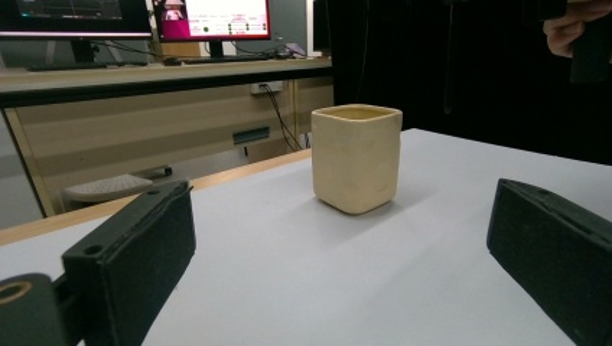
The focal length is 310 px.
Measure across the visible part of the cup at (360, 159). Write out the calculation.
True span ≈ 9.7 cm
Edge pixels: (312, 159), (399, 159)
Span in pixels = 399 - 312 = 87 px
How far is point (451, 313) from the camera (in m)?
0.219
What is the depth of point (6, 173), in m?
1.066
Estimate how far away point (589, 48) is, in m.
0.249
